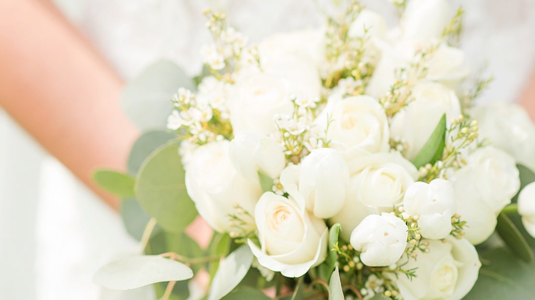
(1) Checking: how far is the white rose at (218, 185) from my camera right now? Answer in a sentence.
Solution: The range from the camera to the white rose at (218, 185) is 787 millimeters.
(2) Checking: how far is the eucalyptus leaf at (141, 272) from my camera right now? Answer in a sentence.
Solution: The range from the camera to the eucalyptus leaf at (141, 272) is 790 millimeters.
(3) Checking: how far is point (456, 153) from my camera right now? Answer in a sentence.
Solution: The range from the camera to point (456, 153) is 783 millimeters.
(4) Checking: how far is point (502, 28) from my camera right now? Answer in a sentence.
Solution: The range from the camera to point (502, 28) is 1126 millimeters.
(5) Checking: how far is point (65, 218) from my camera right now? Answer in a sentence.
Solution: The range from the camera to point (65, 218) is 1144 millimeters.
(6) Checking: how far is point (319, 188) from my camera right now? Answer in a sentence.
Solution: The range from the camera to point (319, 188) is 752 millimeters.
